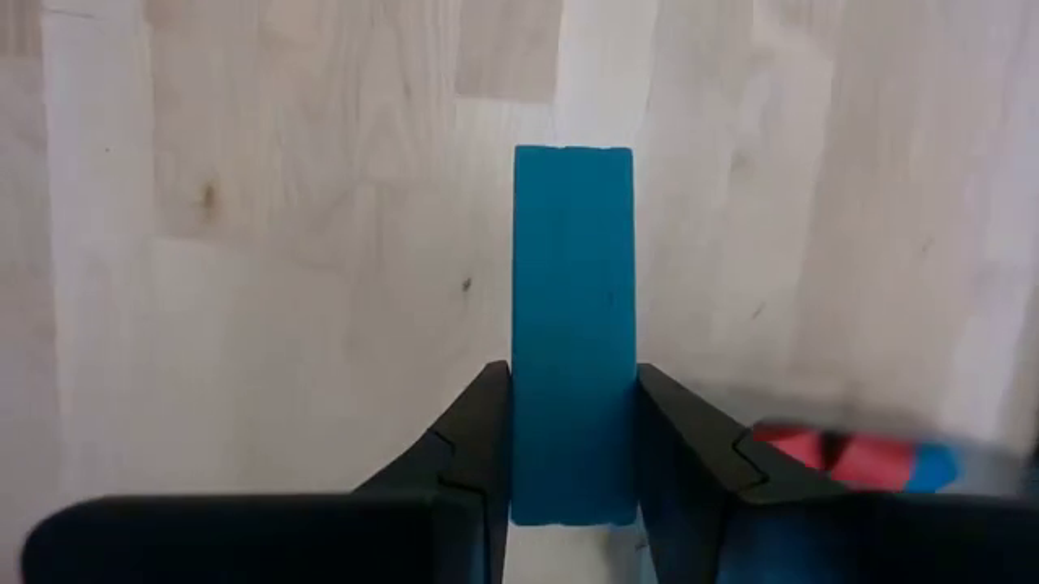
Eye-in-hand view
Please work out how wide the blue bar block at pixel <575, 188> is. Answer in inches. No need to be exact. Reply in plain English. 1 inch wide.
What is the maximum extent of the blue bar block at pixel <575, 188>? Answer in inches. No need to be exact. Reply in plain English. Looks like 3 inches.
